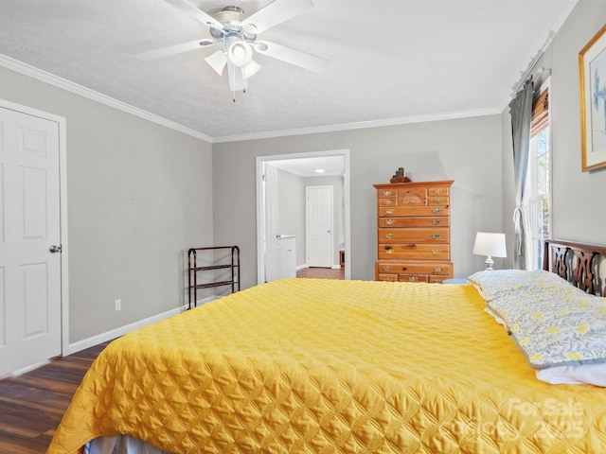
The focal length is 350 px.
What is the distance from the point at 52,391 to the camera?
2.58m

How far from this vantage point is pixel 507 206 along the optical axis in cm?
390

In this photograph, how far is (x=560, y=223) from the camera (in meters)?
2.37

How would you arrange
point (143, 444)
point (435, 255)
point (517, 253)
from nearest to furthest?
point (143, 444) < point (517, 253) < point (435, 255)

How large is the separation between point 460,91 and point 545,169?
115cm

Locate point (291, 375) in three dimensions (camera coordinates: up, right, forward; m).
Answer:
(-0.53, -0.04, 1.28)

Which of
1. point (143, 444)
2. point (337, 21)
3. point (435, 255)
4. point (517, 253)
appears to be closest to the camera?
point (143, 444)

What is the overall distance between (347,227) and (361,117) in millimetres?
1383

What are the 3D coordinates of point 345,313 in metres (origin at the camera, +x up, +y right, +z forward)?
(-0.48, 0.24, 1.99)

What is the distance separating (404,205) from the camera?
3.98 m

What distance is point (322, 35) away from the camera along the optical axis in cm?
241

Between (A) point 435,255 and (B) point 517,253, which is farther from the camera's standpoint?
(A) point 435,255

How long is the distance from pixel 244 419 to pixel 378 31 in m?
2.39

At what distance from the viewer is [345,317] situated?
191cm

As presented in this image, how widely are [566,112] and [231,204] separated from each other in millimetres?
4029

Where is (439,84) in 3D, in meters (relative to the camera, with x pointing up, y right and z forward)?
(1.33, 1.28, 3.31)

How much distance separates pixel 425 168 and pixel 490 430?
3652 mm

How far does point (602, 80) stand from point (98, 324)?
4.29m

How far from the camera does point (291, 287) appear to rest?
2.80 metres

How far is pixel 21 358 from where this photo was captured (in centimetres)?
289

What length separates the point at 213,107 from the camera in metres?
3.87

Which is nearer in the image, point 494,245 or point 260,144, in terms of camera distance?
point 494,245

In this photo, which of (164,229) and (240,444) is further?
(164,229)
